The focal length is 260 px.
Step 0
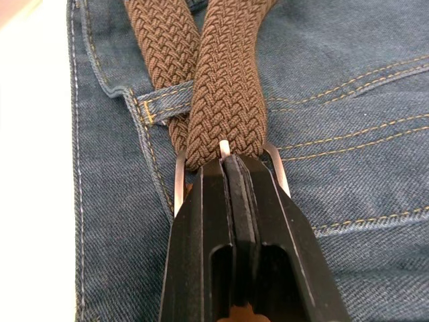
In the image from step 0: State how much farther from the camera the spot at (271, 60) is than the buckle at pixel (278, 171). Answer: Approximately 4.5 centimeters
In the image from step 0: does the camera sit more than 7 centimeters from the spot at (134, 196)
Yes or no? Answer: Yes
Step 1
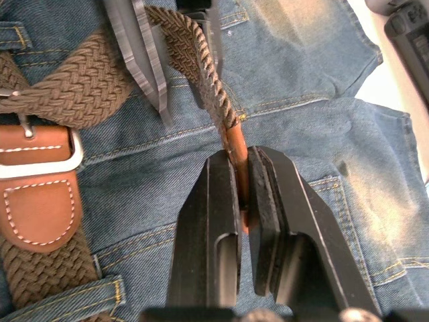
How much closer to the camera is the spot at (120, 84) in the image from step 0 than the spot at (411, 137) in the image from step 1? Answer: 18.7 centimeters
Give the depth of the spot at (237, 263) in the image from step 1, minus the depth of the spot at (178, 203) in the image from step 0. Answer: -2.0 centimeters
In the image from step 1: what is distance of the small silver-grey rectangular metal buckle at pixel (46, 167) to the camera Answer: Approximately 10.6 centimeters
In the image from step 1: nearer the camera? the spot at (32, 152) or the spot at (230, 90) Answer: The spot at (32, 152)
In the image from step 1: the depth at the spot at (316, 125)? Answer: Approximately 21.8 centimeters
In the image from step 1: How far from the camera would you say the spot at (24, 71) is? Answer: Approximately 12.1 centimeters
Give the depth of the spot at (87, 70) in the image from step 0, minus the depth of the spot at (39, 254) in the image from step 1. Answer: 3.3 centimeters
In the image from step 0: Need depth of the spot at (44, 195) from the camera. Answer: Approximately 10.0 centimeters
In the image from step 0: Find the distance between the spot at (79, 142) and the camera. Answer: Approximately 11.2 centimeters
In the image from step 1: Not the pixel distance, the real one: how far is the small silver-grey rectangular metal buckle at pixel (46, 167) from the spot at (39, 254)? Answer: Approximately 3.4 centimeters
